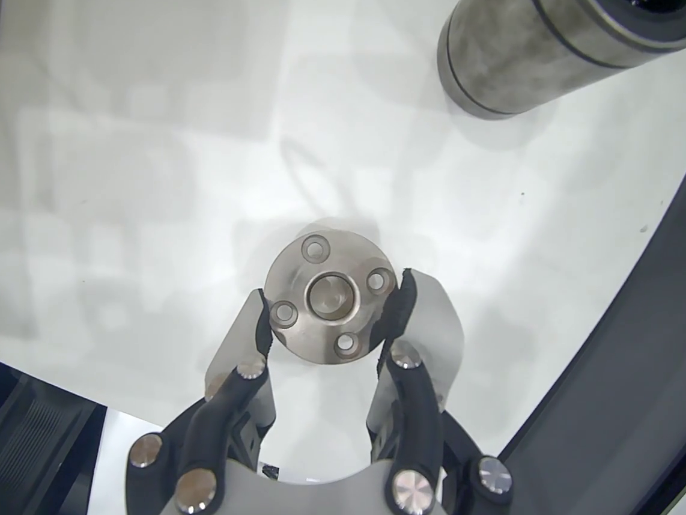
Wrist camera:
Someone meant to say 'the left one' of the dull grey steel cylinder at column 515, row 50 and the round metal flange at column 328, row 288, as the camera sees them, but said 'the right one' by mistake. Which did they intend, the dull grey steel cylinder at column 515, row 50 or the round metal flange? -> the round metal flange
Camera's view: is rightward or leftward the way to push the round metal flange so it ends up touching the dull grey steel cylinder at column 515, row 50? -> rightward
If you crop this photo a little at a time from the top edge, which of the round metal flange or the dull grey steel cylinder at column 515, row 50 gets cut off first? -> the dull grey steel cylinder
